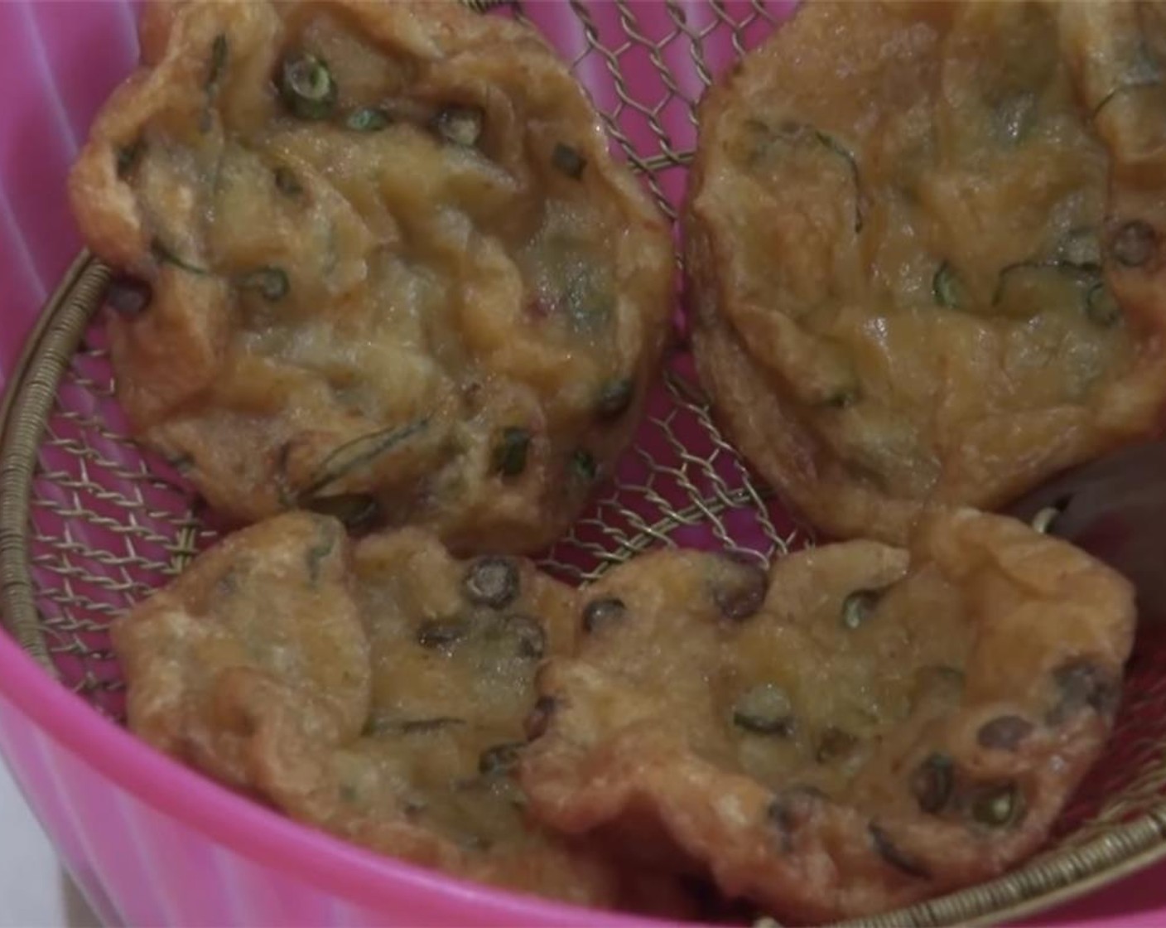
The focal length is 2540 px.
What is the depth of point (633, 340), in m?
0.376
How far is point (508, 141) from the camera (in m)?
0.377
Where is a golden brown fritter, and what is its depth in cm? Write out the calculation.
Pixel: (370, 696)
Opposite edges: (160, 593), (682, 896)
Span in pixels = sqrt((682 - 160)^2 + (896 - 593)^2) = 604 px
Real span ≈ 7.8 cm
Depth = focal length * real span / span in pixels = 2540 * 7.8 / 604 = 32.8 cm
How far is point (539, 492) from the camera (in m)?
0.374
